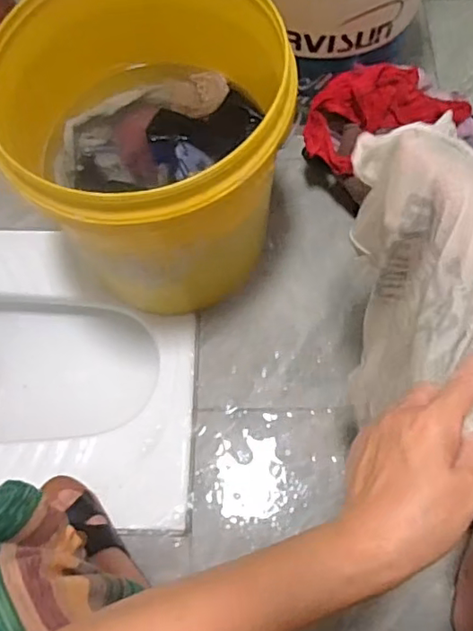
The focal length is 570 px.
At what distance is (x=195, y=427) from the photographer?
2.513 feet

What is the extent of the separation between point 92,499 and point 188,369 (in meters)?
0.206

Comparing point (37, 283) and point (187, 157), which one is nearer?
point (187, 157)

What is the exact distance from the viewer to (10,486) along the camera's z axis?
443 millimetres

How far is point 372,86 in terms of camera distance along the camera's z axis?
71.6cm

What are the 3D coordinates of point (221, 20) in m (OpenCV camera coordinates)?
(-0.019, -0.368, 0.693)

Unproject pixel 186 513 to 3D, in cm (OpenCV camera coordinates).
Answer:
(-6.3, 24.8, 72.7)

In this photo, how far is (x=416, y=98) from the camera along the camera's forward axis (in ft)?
2.383

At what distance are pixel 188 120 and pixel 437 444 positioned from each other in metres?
0.534

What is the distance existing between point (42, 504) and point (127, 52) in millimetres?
552

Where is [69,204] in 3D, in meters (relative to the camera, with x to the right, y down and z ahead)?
(-0.148, -0.099, 0.498)

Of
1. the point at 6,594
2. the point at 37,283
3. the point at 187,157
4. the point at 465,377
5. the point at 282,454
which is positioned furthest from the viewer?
the point at 37,283

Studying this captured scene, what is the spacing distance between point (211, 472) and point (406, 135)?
0.496m

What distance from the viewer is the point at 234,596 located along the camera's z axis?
0.275 m

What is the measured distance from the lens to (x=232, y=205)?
669 mm

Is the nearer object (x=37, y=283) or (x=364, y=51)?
(x=364, y=51)

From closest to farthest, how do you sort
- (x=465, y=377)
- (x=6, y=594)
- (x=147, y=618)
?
(x=147, y=618)
(x=6, y=594)
(x=465, y=377)

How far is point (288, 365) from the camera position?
2.593 feet

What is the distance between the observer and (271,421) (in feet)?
2.509

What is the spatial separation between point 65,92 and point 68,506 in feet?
1.687

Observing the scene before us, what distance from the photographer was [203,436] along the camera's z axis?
0.762 metres

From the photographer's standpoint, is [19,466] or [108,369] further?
[108,369]

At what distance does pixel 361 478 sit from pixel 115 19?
0.618 metres
